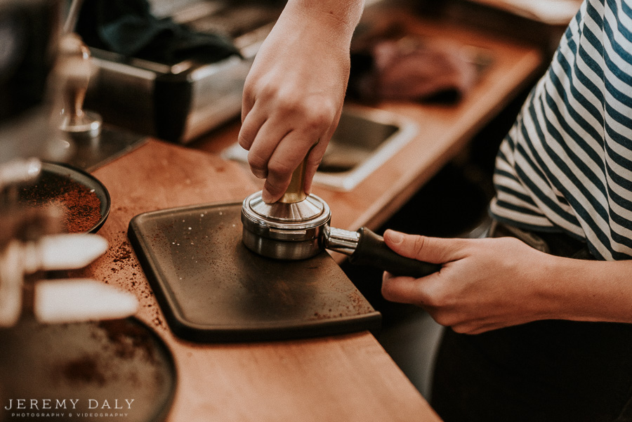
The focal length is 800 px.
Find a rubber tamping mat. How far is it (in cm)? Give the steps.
Pixel: (239, 281)
Edges: (130, 239), (376, 329)
Size in pixels = √((376 − 130)² + (329 − 239)²) = 262 px
True size ≈ 18.6 cm
Depth = focal length × true size ÷ size in pixels = 800 × 18.6 ÷ 262 = 56.8 cm
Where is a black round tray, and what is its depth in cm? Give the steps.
Pixel: (62, 182)
Edges: (22, 187), (109, 198)
Size in pixels = √((109 − 22)² + (198 − 187)²) = 88 px
True size ≈ 6.9 cm
Depth = focal length × true size ÷ size in pixels = 800 × 6.9 ÷ 88 = 62.7 cm
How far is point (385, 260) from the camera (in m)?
0.599
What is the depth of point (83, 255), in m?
0.571
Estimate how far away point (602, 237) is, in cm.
64.4
